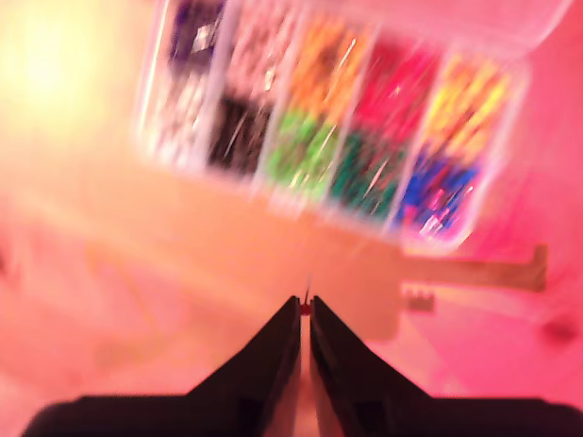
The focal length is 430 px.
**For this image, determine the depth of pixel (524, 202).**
6.1 in

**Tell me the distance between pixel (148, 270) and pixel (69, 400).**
3.1 in

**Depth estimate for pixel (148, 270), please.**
7.4 in

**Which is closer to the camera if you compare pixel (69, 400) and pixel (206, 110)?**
pixel (206, 110)

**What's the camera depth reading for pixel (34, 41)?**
7.1 in

